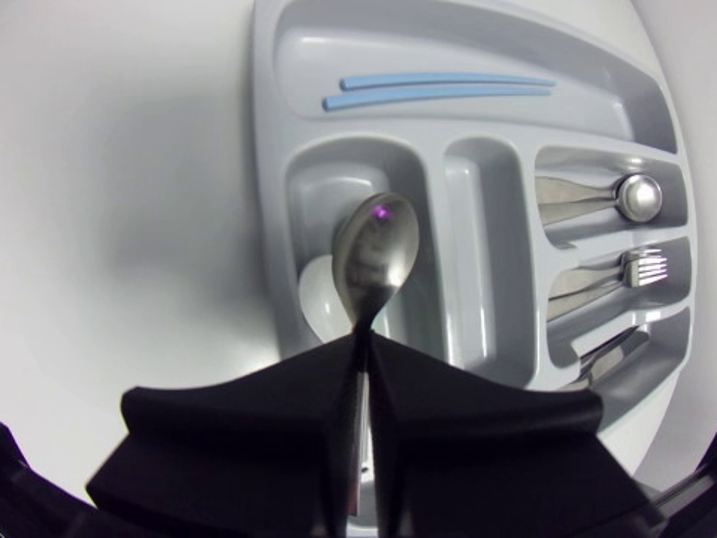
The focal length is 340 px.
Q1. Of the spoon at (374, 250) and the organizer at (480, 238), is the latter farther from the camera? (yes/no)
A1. yes

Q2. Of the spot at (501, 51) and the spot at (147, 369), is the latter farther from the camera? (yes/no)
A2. no

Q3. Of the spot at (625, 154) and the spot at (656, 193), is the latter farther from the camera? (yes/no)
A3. yes

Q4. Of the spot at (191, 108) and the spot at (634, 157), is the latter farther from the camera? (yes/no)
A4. yes

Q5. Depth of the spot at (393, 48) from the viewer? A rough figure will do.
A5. 16 centimeters

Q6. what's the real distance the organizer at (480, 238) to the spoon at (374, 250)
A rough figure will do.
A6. 8 centimeters

